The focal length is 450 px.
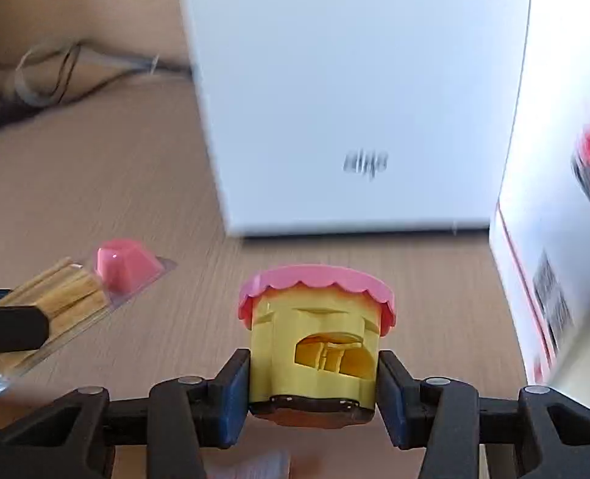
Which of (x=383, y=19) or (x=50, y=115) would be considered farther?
(x=50, y=115)

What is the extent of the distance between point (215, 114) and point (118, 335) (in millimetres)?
195

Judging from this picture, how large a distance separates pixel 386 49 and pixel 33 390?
36.5 centimetres

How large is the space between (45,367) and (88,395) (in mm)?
306

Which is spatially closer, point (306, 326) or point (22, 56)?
point (306, 326)

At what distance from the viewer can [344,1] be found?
0.245 m

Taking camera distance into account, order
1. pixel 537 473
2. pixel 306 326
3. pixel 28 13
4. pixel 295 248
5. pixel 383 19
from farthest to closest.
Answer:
pixel 28 13 > pixel 295 248 > pixel 383 19 > pixel 306 326 > pixel 537 473

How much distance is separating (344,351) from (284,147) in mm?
213

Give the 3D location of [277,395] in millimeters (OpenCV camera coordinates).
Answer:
(-5, 39, 109)

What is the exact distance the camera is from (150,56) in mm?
705

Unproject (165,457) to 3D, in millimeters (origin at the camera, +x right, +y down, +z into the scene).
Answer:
(-21, 35, 65)

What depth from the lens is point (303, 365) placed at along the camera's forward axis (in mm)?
111

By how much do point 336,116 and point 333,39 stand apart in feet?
0.177

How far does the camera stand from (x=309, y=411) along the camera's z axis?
0.108 m

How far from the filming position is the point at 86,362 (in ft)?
1.088

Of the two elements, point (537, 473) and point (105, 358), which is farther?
point (105, 358)

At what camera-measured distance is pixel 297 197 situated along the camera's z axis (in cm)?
33.6

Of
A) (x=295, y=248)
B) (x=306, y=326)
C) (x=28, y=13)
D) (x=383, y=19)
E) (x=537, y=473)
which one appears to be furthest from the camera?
(x=28, y=13)

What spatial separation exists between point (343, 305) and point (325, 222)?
0.779 feet

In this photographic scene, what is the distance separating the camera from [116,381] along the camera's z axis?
31.5cm

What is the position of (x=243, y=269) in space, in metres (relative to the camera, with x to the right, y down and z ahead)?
(-0.043, 0.025, 0.382)

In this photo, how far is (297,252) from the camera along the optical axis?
0.373 m

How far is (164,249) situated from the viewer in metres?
0.421
